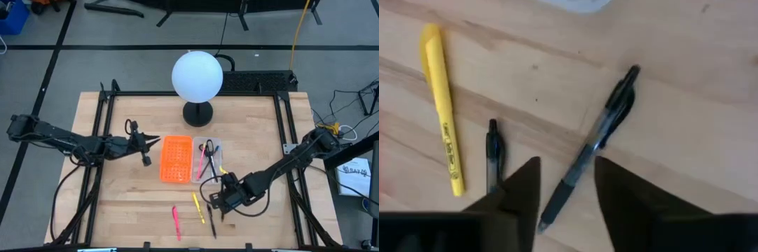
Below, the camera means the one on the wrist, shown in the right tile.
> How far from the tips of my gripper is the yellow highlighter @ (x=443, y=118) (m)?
about 0.115 m
